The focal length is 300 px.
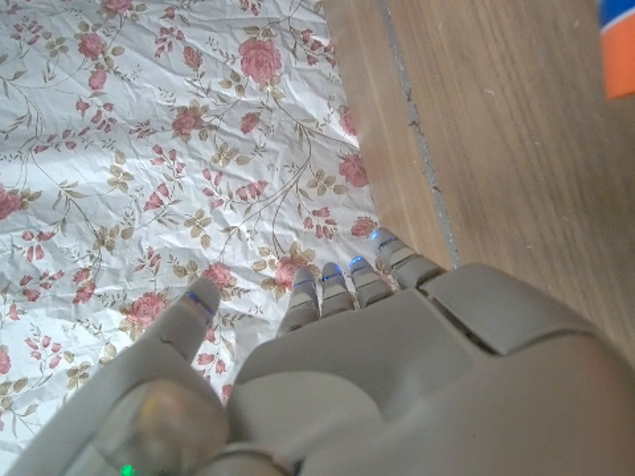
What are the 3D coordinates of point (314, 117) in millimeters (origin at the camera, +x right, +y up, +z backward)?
(-6, 208, -560)

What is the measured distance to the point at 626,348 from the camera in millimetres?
117

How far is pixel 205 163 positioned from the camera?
0.535 metres

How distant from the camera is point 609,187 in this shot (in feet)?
0.362

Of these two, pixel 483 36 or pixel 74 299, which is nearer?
pixel 483 36

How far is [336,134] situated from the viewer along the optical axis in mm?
554

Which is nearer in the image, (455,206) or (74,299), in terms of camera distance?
(455,206)

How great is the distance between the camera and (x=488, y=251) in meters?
0.201

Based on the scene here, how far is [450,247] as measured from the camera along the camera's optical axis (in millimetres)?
258

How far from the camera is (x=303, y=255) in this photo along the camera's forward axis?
500 mm

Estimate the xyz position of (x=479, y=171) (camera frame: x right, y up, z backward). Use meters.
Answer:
(0.105, 0.040, -0.190)

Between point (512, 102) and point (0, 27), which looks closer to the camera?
point (512, 102)

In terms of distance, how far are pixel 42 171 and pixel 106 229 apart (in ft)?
0.542

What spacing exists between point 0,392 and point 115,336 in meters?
0.209

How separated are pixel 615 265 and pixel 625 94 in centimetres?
6.8

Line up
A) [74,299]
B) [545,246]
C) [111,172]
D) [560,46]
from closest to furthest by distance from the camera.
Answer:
1. [560,46]
2. [545,246]
3. [74,299]
4. [111,172]

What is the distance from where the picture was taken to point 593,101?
0.110m

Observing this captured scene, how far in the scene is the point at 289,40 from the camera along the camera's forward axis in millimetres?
576

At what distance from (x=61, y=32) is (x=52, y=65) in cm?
6.3

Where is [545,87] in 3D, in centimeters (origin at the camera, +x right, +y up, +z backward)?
(10.0, 6.0, -12.9)

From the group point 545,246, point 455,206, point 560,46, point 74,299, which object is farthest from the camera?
point 74,299

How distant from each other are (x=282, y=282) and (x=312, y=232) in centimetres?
9.4

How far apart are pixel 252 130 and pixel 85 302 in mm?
385
